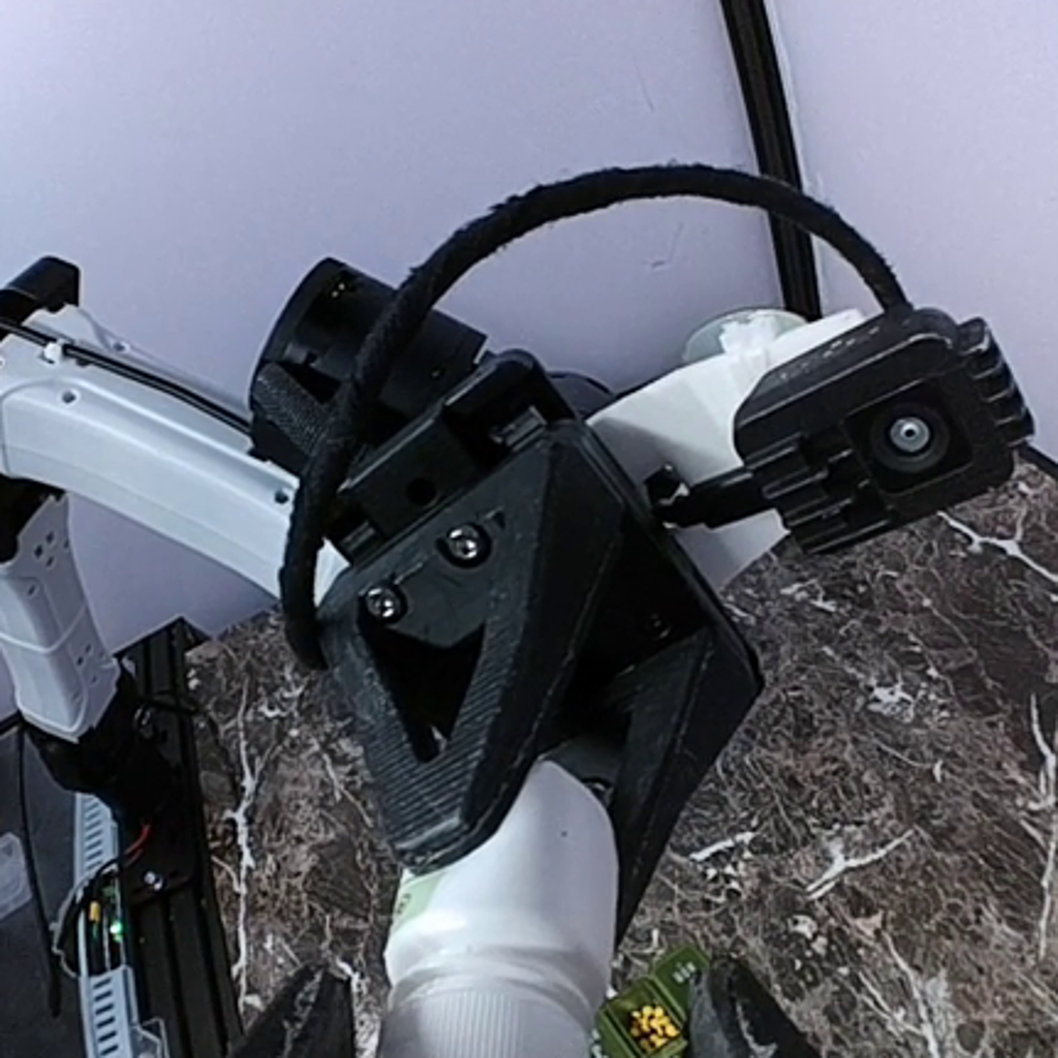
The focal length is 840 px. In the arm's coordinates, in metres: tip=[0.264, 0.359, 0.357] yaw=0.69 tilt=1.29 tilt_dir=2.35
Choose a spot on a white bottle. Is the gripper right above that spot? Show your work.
White bottle: at (494, 970)
Going straight down, the gripper lands at: (519, 1003)
Offset right in the image ≈ 0.000 m
Offset up in the image ≈ 0.001 m
Image right, in the arm's axes = (cos(yaw), sin(yaw)) = (cos(0.69), sin(0.69)) = (0.771, 0.637)
Image up, in the arm's axes = (-sin(yaw), cos(yaw)) = (-0.637, 0.771)
Move = offset right × image right + offset up × image up = 0.000 × (0.771, 0.637) + 0.001 × (-0.637, 0.771) = (-0.001, 0.001) m
Target = tip + move = (0.264, 0.359) + (-0.001, 0.001) = (0.263, 0.360) m
Distance to move = √((-0.001)² + 0.001²) = 0.001 m
Lined up (within 0.02 m)? 0.001 < 0.02, so yes
